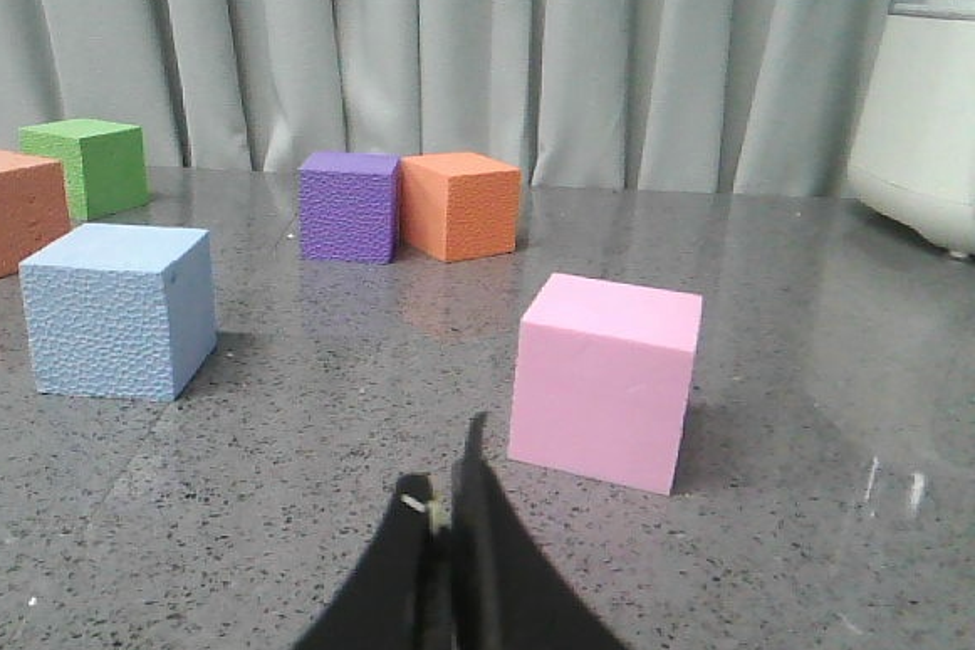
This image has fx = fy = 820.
[request] Is the gripper going to be short of the pink cube at pixel (606,378) even after moving 4 inches in the direction it points? Yes or no?
[reply] Yes.
[request] what sideways move puts the gripper in line with the pink cube at pixel (606,378)?
[reply] Right: 2.3 inches.
